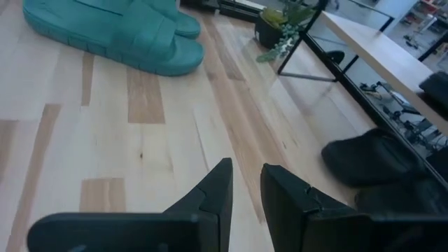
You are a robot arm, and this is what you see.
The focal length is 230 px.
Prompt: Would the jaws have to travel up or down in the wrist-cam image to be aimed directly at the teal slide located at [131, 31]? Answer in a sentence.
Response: Shift up.

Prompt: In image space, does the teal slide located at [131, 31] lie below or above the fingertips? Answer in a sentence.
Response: The teal slide located at [131, 31] appears above the fingertips in the image.

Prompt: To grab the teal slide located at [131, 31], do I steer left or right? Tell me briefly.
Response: Left, that's it.

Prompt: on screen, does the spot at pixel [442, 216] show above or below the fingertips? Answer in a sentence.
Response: The spot at pixel [442, 216] appears below the fingertips in the photo.

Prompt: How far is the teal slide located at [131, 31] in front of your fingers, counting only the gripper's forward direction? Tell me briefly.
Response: 0.249 m.

